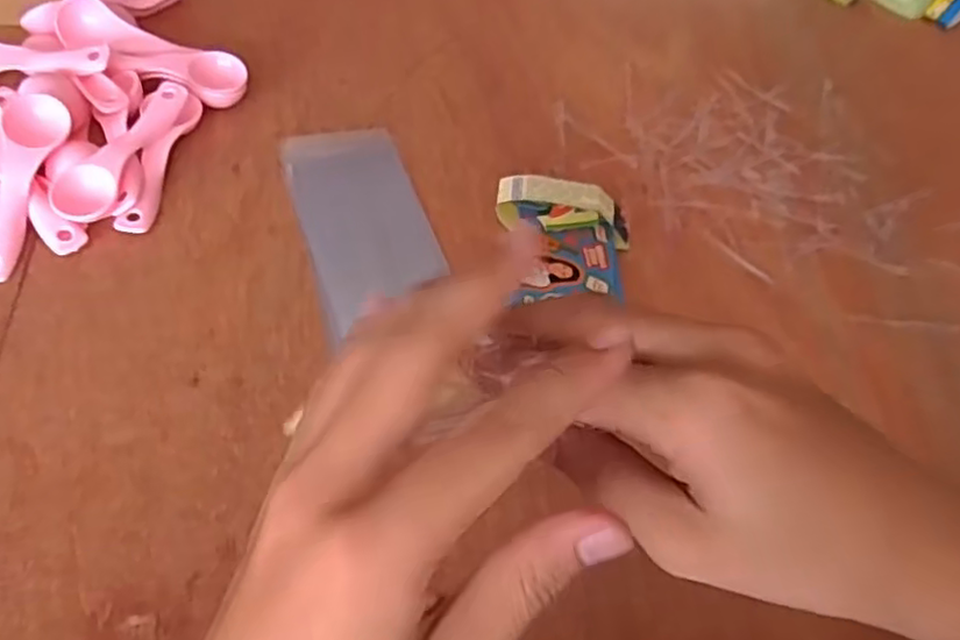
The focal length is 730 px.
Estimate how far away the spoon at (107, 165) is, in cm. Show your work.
Opposite edges: (61, 213), (191, 96)
Physical span across the line of sight ≈ 10.1 cm
Span in pixels = √((191 − 61)² + (213 − 96)²) = 175 px
Depth = focal length × physical span / span in pixels = 730 × 10.1 / 175 = 42.1 cm
